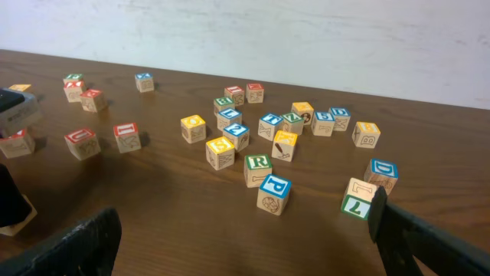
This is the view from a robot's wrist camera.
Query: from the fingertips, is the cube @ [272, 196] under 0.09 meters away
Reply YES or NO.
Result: NO
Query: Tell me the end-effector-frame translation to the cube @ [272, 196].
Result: right by 0.032 meters, down by 0.101 meters, forward by 0.149 meters
